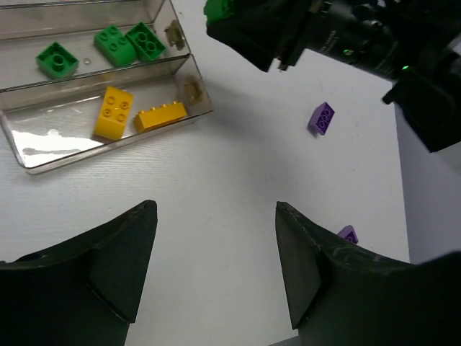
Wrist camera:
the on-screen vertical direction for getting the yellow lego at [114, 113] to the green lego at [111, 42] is up
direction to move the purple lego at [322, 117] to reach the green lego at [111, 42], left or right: left
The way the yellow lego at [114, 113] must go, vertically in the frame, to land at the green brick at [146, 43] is up.
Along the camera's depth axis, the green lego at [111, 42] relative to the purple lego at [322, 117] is closer.
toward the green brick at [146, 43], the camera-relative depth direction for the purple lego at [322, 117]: closer
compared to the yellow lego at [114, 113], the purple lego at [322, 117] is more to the right in this shot.
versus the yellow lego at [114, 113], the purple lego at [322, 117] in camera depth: farther
